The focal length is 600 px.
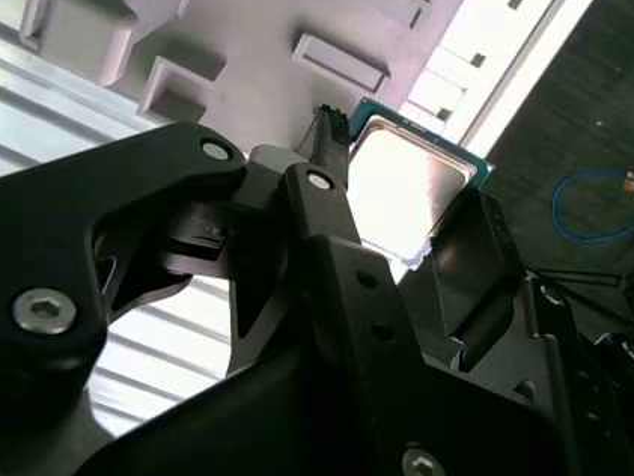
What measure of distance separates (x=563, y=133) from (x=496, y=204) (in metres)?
1.238

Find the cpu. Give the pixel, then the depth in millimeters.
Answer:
(408,172), 148 millimeters

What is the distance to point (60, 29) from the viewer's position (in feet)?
0.720

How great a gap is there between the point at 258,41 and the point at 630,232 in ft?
4.255

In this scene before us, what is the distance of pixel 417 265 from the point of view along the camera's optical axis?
0.179 m

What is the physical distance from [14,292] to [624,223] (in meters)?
1.510

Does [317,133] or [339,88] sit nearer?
[317,133]

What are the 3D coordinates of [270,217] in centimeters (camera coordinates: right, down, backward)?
(-0.8, -0.4, -11.0)

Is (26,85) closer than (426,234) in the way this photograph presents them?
No

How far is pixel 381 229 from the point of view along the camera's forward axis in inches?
6.18

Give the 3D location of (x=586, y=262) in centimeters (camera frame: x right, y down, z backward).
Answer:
(66.6, 6.2, -143.2)

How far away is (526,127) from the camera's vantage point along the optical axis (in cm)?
126.2

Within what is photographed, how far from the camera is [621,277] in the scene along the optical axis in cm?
131.8

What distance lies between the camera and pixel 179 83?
1.200ft

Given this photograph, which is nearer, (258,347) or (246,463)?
(246,463)

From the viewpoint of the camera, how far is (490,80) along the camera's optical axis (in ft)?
1.206

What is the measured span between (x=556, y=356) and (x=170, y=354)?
43.4 cm

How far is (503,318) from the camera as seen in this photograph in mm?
125
